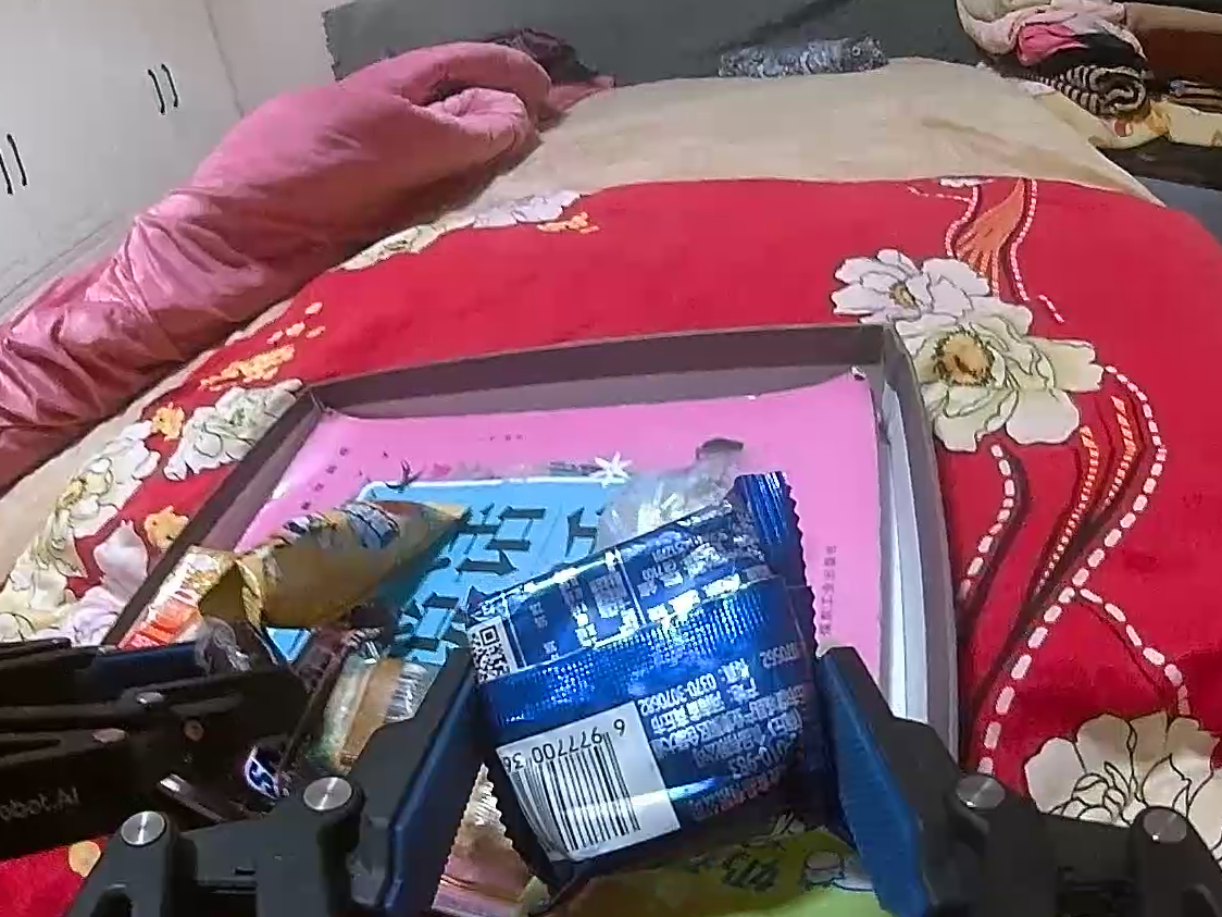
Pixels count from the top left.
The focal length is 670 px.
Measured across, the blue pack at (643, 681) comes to 5.4 centimeters.
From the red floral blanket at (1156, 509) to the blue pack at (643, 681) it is 16.6 centimeters.
